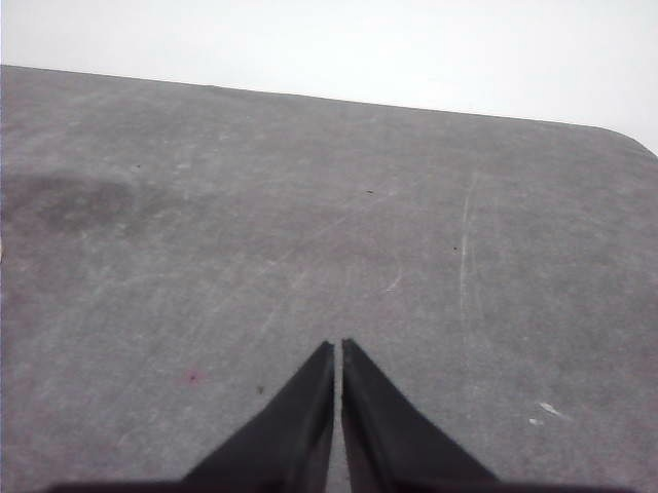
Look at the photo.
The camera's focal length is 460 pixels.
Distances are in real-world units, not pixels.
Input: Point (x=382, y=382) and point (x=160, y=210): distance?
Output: It's about 334 mm.
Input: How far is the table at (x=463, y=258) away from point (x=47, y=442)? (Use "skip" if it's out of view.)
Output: Close to 291 mm.
